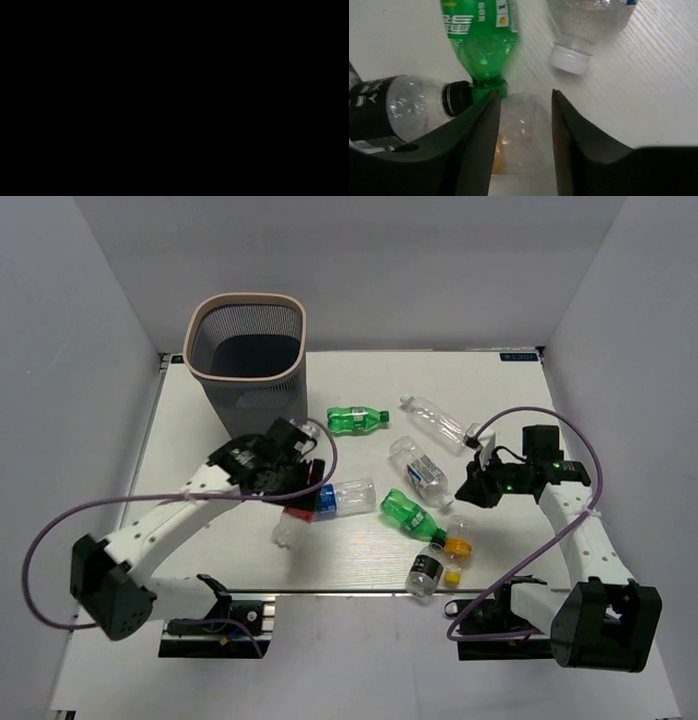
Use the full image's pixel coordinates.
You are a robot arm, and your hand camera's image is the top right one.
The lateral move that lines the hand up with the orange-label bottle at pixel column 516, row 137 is 1.0 cm to the left.
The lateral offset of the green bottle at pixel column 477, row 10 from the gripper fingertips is 4.0 cm to the left.
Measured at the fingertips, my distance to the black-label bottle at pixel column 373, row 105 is 15.5 cm.
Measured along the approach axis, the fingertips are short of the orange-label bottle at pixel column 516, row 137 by 1.4 cm.
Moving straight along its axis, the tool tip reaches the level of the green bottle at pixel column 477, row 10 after 8.8 cm.
